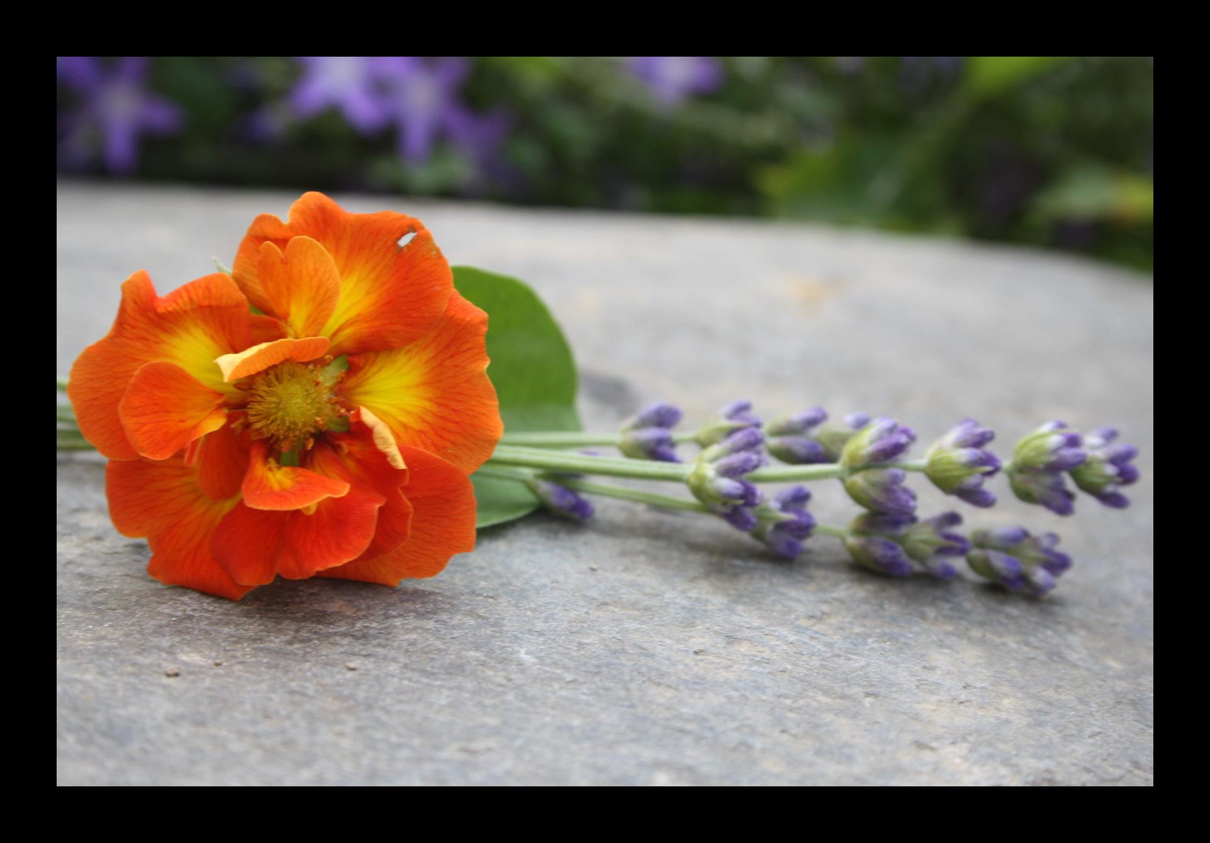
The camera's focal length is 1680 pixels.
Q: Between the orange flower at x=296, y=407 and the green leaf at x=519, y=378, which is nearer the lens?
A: orange flower
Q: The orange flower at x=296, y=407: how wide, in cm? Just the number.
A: 5.1
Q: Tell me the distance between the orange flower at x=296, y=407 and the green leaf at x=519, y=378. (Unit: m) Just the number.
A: 0.047
